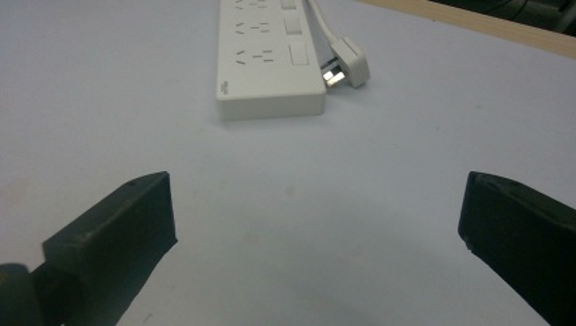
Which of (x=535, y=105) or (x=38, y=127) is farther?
(x=535, y=105)

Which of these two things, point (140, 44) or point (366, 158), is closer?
point (366, 158)

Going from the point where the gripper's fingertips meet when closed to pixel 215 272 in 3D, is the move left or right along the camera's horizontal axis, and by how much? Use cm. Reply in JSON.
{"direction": "left", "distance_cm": 5.1}

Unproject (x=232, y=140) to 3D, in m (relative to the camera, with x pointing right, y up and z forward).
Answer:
(-0.043, 0.017, 0.231)

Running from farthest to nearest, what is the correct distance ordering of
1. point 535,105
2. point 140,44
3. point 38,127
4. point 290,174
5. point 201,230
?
point 140,44 > point 535,105 > point 38,127 > point 290,174 > point 201,230

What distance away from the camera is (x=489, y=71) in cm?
28.6

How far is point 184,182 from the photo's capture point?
0.682 feet

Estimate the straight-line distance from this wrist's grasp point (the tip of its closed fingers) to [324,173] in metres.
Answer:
0.104

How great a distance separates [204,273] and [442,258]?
0.472 ft

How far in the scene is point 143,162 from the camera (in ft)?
0.714

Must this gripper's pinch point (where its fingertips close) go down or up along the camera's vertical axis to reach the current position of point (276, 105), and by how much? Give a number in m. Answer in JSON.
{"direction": "up", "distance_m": 0.052}

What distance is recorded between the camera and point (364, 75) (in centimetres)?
25.4

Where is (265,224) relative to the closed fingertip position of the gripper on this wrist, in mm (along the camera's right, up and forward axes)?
(-23, -34, 78)

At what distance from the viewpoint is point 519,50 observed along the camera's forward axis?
305mm

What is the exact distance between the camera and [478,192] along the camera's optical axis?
0.082m

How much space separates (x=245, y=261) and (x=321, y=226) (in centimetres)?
5.2

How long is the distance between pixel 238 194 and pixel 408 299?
12.2 centimetres

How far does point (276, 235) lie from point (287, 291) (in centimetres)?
3.4

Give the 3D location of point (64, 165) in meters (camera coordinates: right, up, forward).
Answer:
(-0.163, -0.002, 0.214)

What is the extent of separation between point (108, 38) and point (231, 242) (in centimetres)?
26.5

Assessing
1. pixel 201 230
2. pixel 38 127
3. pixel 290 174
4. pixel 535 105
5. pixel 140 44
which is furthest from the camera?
pixel 140 44

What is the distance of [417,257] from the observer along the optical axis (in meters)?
0.180

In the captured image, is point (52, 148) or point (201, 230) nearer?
point (201, 230)

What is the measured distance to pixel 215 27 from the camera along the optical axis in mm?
321

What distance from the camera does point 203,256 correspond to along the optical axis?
178 millimetres

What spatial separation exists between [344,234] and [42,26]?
0.379 metres

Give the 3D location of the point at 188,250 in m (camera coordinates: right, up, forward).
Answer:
(-0.061, -0.054, 0.180)
